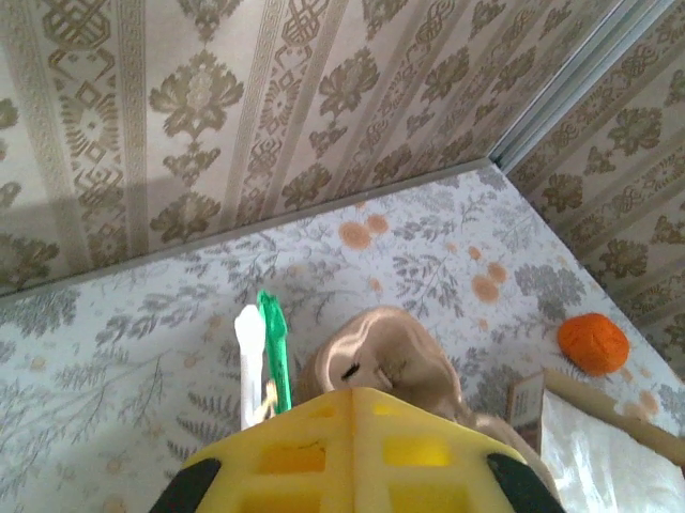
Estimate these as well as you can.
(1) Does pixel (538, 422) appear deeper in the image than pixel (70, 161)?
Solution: Yes
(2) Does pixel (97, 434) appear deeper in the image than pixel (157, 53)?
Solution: Yes
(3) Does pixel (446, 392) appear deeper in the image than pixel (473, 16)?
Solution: No
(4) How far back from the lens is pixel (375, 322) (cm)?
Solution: About 33.1 cm
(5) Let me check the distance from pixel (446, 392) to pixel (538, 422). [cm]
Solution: About 12.6 cm
